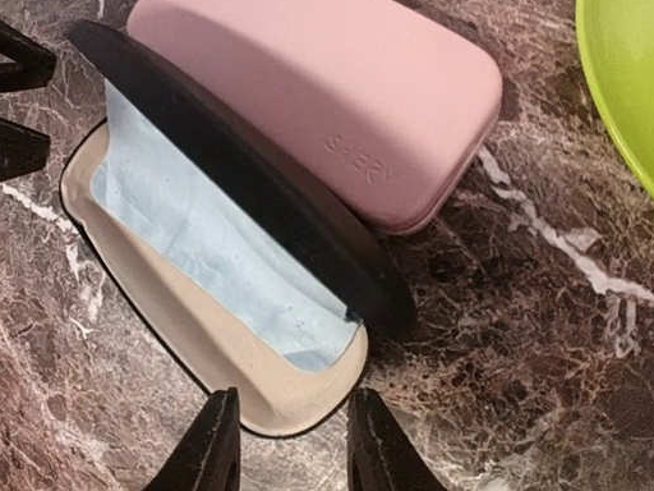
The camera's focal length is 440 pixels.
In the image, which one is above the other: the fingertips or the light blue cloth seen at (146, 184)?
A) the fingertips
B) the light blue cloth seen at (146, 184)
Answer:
B
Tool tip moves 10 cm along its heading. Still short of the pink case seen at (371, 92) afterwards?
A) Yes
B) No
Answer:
B
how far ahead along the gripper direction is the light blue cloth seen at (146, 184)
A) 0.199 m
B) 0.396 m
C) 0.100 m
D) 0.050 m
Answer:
C
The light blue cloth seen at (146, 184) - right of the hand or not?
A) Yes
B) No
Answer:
B
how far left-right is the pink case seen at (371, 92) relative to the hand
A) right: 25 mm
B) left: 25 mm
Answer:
A
